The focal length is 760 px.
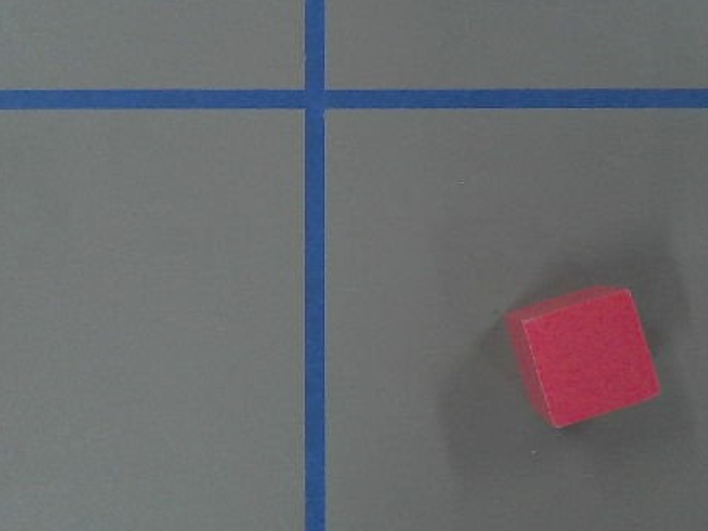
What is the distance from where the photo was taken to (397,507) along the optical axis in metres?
0.387

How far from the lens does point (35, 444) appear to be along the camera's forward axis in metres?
0.391

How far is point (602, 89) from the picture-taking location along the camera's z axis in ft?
1.255

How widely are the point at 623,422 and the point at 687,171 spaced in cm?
13.2

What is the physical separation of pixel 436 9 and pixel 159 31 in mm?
142

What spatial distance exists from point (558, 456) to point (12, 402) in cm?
27.5

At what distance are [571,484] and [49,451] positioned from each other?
0.858 feet

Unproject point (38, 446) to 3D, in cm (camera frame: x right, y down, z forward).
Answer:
(-15.7, 9.0, 39.1)

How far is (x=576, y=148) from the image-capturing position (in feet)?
1.257

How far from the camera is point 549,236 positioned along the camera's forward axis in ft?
1.259

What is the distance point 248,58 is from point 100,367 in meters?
0.173

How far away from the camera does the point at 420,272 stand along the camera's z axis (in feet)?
1.265

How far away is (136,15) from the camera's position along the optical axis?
0.388m

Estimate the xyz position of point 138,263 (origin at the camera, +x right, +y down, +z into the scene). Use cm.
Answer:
(-10.8, -0.1, 38.9)

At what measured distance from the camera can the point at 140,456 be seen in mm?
389

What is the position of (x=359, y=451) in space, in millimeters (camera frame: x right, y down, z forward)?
(3, 93, 387)

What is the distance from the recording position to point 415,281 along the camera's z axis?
38.6 centimetres

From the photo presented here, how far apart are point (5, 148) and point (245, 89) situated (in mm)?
124
